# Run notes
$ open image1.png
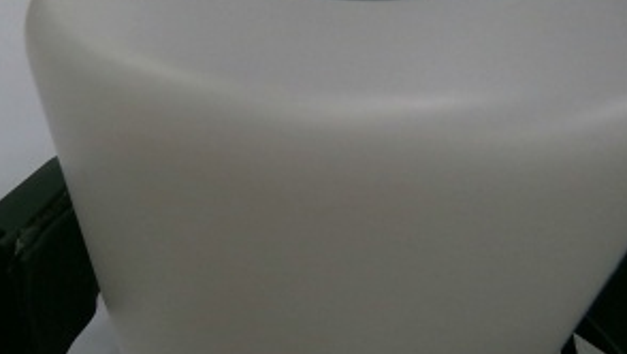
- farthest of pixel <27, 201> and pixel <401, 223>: pixel <27, 201>
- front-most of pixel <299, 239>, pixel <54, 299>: pixel <299, 239>
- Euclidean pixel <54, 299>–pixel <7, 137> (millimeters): 213
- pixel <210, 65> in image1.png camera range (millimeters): 44
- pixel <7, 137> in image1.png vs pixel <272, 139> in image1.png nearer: pixel <272, 139> in image1.png
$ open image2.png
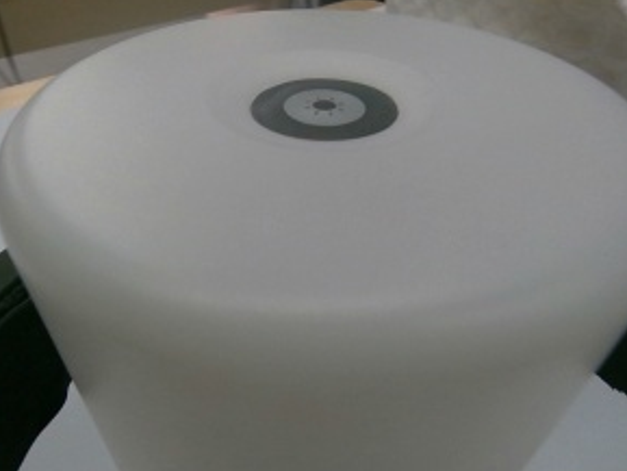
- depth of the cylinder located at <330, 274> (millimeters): 43
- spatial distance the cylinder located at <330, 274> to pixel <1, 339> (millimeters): 49
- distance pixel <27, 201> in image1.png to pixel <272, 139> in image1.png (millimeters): 52
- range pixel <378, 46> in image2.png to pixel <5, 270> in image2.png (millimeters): 66
